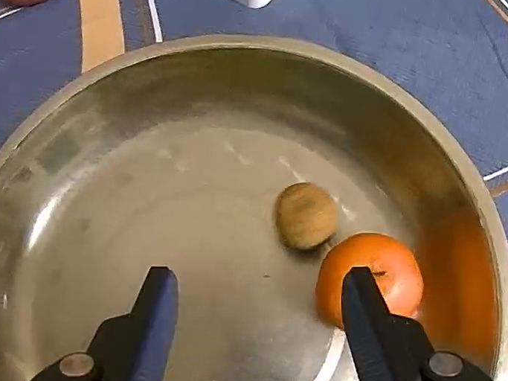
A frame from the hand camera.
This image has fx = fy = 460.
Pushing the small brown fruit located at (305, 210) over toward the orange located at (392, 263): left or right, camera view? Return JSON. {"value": "right"}
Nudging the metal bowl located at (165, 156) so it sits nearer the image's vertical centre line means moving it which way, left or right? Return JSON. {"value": "right"}
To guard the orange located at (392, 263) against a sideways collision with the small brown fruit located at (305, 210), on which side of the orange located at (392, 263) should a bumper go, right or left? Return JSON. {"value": "left"}
